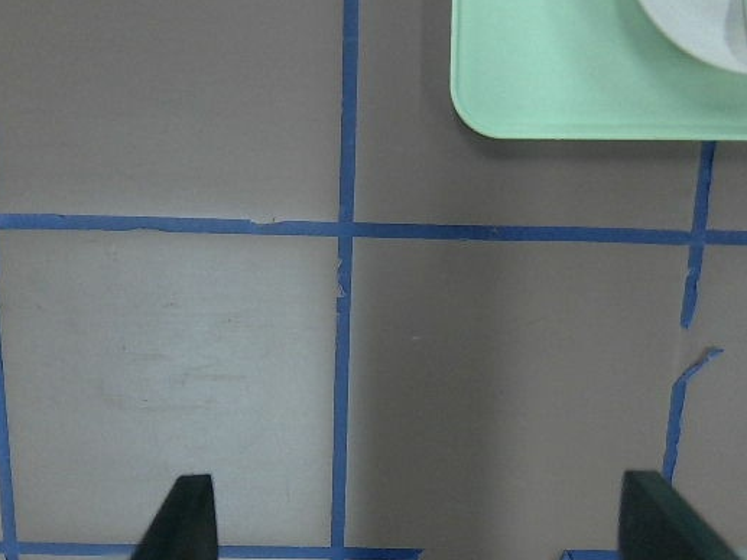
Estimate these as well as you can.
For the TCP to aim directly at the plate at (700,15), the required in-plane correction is 7.4 inches to the right and 6.9 inches up.
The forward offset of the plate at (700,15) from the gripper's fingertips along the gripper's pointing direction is 12.1 inches.
